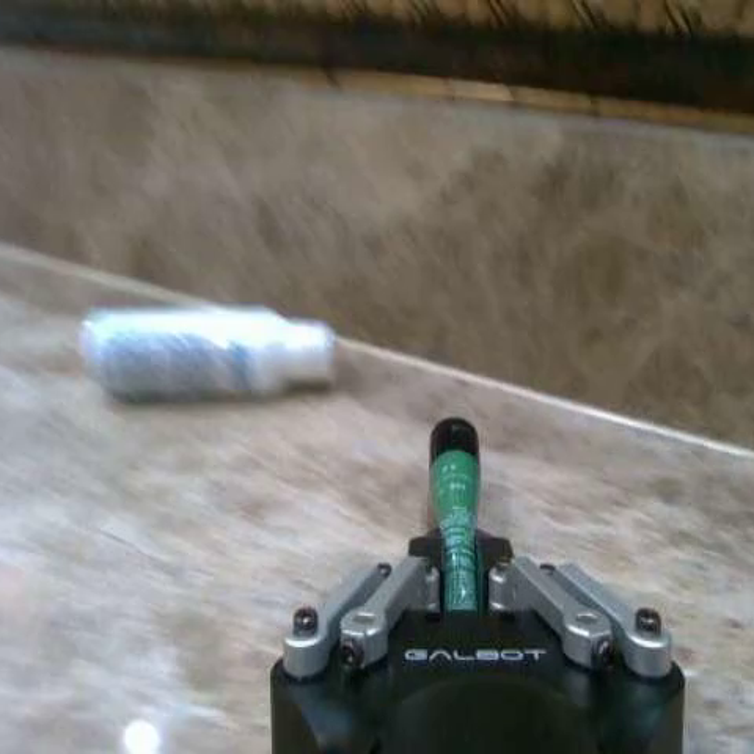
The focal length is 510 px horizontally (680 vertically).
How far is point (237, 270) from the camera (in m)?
0.368
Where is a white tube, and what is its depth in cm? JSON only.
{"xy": [208, 352], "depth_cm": 29.2}
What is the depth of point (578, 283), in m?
0.281
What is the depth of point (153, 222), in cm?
38.1
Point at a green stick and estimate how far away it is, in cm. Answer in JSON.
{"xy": [454, 512], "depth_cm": 20.8}
